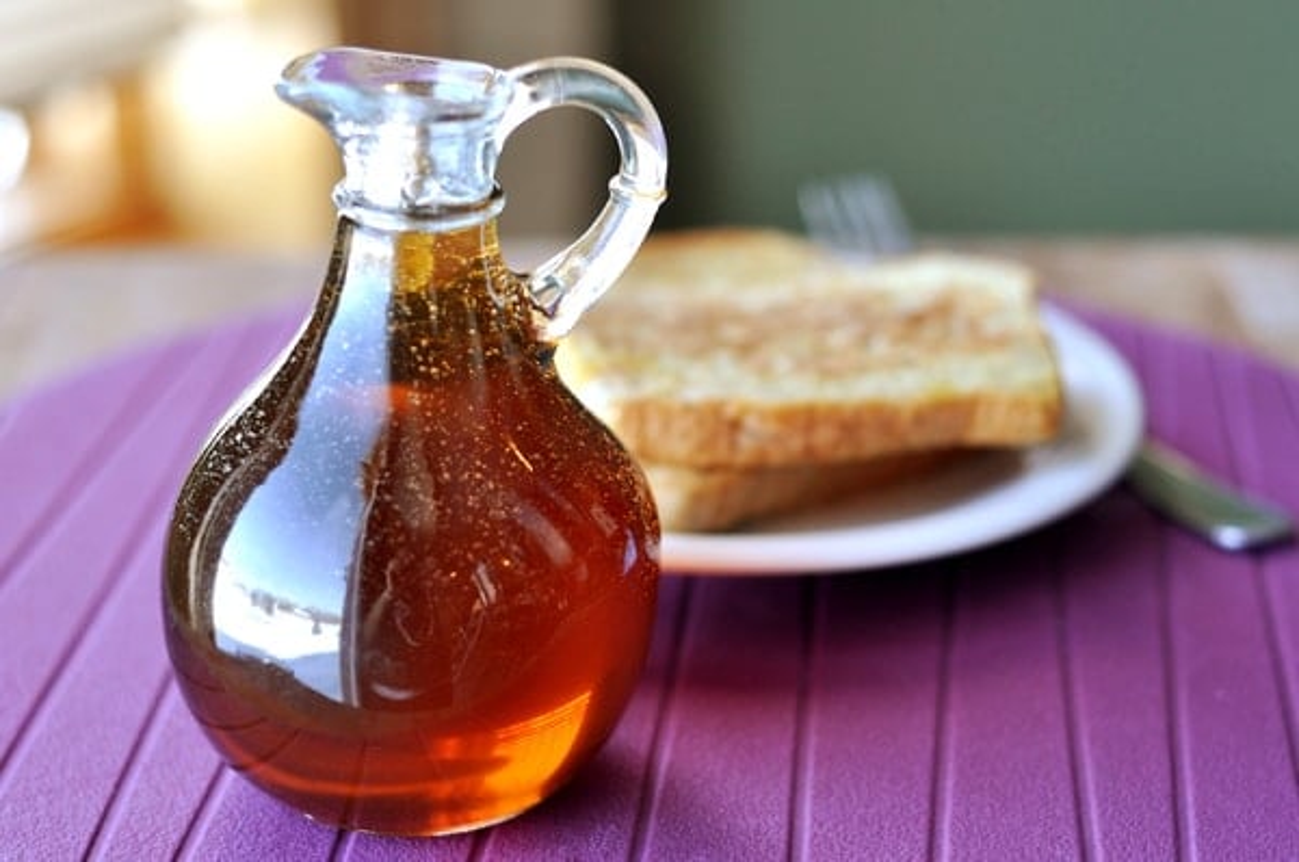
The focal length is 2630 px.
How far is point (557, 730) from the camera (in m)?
0.507
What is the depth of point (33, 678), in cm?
57.3
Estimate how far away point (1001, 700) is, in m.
0.568
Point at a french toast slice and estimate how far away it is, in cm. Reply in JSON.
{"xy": [812, 356], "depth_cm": 67.3}
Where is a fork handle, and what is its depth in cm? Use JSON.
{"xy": [1204, 501], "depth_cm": 65.3}
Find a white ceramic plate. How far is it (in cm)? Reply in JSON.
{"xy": [953, 490], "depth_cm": 65.4}
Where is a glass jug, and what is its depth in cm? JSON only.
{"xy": [423, 477], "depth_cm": 49.2}
